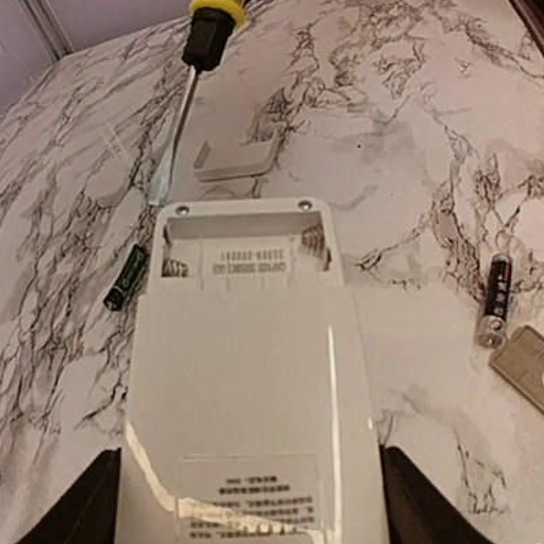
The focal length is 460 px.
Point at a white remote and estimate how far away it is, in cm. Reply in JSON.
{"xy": [238, 402], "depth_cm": 9.3}
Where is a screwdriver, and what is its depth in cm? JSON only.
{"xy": [216, 7], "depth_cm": 13.8}
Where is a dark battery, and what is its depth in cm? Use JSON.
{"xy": [495, 301], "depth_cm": 16.5}
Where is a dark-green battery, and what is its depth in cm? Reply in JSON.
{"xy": [126, 278], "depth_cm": 25.3}
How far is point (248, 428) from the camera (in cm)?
8.9
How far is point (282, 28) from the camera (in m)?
0.470
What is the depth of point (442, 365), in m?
0.165
